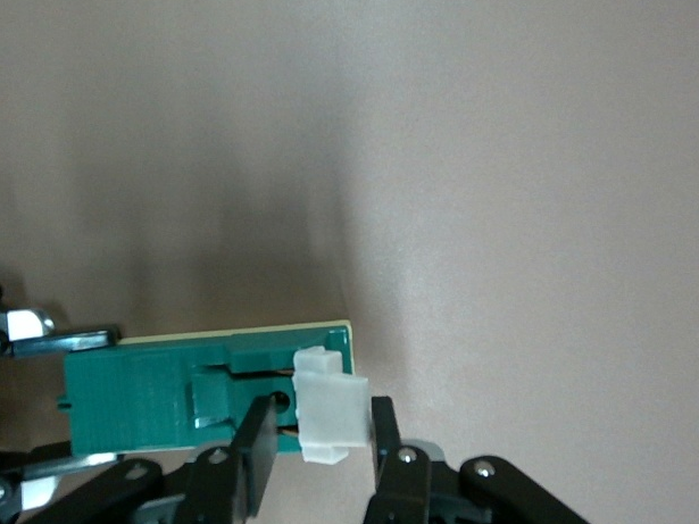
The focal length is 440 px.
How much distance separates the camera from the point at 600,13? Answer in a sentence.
Looking through the camera, the point at 600,13 is about 219 millimeters away.

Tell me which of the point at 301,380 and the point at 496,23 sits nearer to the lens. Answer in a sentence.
Between the point at 301,380 and the point at 496,23, the one more in the foreground is the point at 301,380.

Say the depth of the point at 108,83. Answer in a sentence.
The distance from the camera to the point at 108,83 is 208 millimeters.

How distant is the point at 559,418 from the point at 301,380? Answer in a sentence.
The point at 301,380 and the point at 559,418 sit about 144 millimeters from each other.

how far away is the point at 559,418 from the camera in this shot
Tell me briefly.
The camera depth at the point at 559,418 is 219 millimeters.

